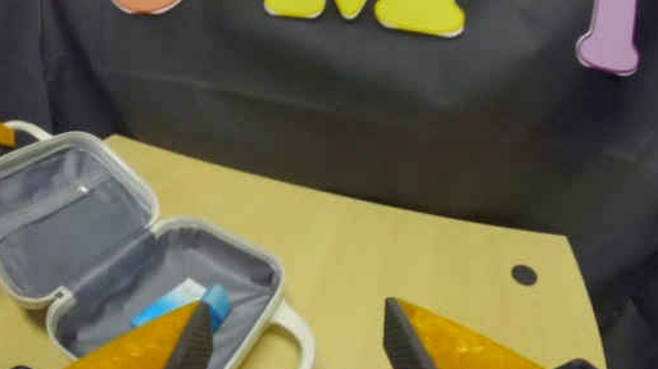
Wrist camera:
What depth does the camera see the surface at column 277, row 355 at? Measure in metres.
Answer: ~0.485 m
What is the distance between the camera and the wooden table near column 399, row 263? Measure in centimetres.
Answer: ~67.3 cm
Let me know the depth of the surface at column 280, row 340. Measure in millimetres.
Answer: ~506 mm
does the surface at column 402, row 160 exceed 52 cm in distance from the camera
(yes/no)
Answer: yes
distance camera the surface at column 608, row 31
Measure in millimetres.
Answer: ~564 mm
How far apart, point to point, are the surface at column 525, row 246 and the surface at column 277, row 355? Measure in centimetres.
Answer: ~50.5 cm
